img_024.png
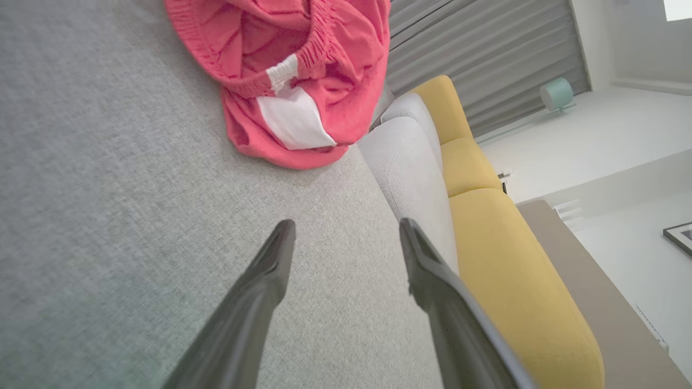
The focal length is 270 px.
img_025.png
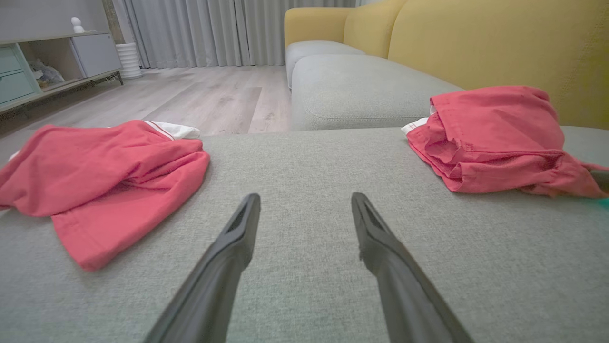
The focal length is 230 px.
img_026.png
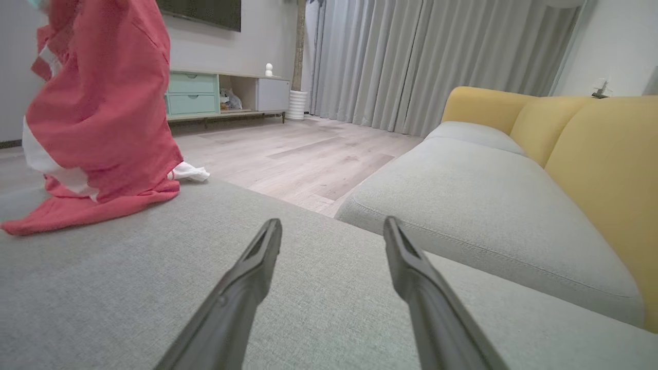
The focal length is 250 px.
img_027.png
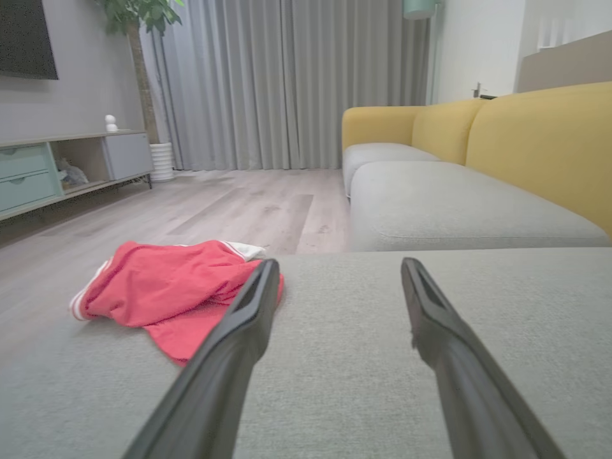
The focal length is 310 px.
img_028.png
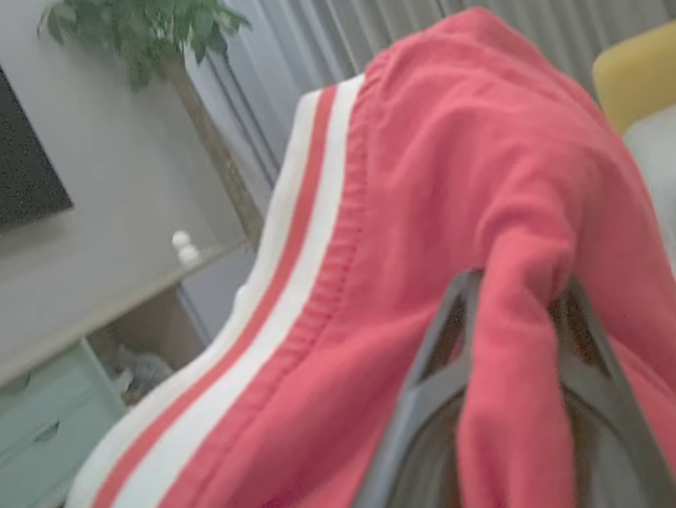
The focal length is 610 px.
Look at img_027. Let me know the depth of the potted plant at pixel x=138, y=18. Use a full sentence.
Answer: From the look of it, the potted plant at pixel x=138, y=18 is 2855 millimetres from the camera.
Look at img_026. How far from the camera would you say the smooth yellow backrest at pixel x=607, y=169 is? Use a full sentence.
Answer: The distance from the camera to the smooth yellow backrest at pixel x=607, y=169 is 685 millimetres.
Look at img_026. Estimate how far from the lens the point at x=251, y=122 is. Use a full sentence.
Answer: The point at x=251, y=122 appears at a camera distance of 2878 millimetres.
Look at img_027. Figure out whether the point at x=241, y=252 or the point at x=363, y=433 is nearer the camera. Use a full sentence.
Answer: Of the two, the point at x=363, y=433 and the point at x=241, y=252, the one nearest the camera is the point at x=363, y=433.
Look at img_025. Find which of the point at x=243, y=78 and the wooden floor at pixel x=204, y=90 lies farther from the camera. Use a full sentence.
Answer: Of the point at x=243, y=78 and the wooden floor at pixel x=204, y=90, the more distant from the viewpoint is the point at x=243, y=78.
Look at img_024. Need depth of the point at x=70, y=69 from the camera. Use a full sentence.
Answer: The distance from the camera to the point at x=70, y=69 is 105 millimetres.
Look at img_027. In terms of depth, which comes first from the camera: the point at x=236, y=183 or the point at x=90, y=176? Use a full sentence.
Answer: Comparing how far the point at x=236, y=183 and the point at x=90, y=176 are from the camera, the nearer is the point at x=90, y=176.
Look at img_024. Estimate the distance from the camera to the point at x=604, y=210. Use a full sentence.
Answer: From where the picture was taken, the point at x=604, y=210 is about 1678 millimetres away.
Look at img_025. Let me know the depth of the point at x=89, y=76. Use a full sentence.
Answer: The picture puts the point at x=89, y=76 at a depth of 1894 millimetres.
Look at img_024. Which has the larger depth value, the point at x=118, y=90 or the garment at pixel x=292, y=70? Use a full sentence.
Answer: Between the point at x=118, y=90 and the garment at pixel x=292, y=70, the greater distance from the camera belongs to the garment at pixel x=292, y=70.
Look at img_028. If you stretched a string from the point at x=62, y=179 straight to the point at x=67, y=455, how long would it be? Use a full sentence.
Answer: The segment joining the point at x=62, y=179 and the point at x=67, y=455 has a length of 1200 millimetres.
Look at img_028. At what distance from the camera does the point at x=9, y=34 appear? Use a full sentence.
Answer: Looking through the camera, the point at x=9, y=34 is about 2700 millimetres away.
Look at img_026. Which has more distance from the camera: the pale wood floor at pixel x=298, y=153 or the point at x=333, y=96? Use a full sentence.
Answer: When the point at x=333, y=96 and the pale wood floor at pixel x=298, y=153 are compared by camera distance, the farther is the point at x=333, y=96.
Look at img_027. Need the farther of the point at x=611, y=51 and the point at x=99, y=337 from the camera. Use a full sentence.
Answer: Of the pair the point at x=611, y=51 and the point at x=99, y=337, the one farther out is the point at x=611, y=51.
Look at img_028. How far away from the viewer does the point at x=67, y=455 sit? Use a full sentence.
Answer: The distance between the lens and the point at x=67, y=455 is 1888 millimetres.
